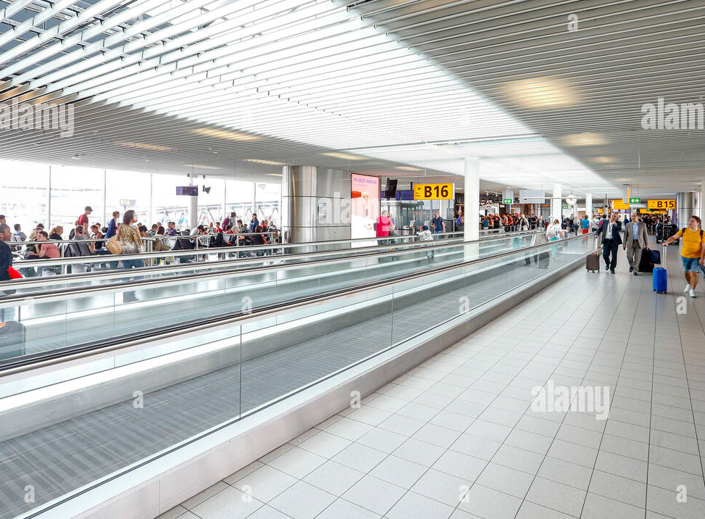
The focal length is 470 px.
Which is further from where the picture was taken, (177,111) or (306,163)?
(306,163)

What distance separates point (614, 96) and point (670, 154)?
28.9 feet

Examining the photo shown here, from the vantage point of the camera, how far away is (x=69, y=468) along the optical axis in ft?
10.4

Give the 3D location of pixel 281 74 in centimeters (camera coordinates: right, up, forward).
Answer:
(-115, 301, 762)

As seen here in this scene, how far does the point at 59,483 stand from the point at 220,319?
4.22ft

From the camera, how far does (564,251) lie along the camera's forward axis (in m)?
15.7

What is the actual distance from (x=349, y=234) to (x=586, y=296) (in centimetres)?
1255

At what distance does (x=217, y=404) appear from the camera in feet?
11.4

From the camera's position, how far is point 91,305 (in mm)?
5336

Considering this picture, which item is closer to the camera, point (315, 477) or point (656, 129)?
point (315, 477)

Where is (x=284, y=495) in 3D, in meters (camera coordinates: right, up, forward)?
(-0.41, -1.42, 2.90)

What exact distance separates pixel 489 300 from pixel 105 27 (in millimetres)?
7014

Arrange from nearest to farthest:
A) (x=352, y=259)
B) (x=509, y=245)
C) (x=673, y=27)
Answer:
(x=673, y=27), (x=352, y=259), (x=509, y=245)

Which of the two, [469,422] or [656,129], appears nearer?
[469,422]

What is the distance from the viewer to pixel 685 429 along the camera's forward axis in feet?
12.5

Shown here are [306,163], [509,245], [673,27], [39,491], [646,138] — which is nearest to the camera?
[39,491]

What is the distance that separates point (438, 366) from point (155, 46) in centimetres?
590

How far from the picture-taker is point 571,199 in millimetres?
53266

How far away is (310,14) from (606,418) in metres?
5.14

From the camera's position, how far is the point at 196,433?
3.20 m

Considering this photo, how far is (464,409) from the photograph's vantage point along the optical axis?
13.9 ft

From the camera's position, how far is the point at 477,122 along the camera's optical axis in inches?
424

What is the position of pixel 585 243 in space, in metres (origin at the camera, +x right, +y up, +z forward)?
(9.59, 0.68, 19.37)
